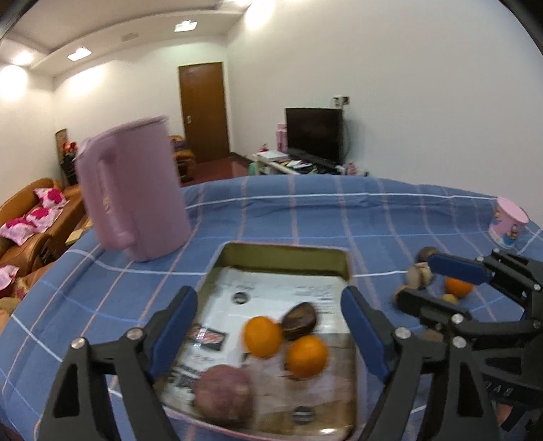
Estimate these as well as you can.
Find the real distance, not the image one, between the tin tray located at (285, 254) and the point at (283, 345).
=> 4.3 inches.
How far do you reckon the point at (329, 402) is from the point at (239, 149)?
=> 166.7 inches.
What is the true 3D distance from the point at (342, 201) to the point at (322, 148)?
=> 58.0 inches.
How far off is the tin tray located at (285, 254) from whoever took this picture?
=> 10.0 inches.
